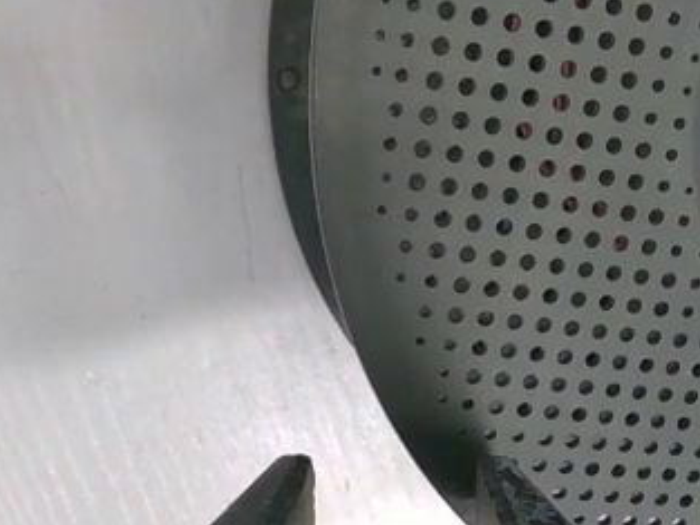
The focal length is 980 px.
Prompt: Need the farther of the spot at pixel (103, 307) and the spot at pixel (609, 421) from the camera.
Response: spot at pixel (103, 307)

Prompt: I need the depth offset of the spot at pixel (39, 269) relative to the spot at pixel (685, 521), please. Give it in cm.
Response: 3.9

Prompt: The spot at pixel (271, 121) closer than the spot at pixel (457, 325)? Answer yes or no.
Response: no

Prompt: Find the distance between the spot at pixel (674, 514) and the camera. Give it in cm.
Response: 15.9

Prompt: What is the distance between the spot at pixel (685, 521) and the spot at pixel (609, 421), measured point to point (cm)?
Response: 2.6

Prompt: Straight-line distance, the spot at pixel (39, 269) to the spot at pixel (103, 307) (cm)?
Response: 1.5

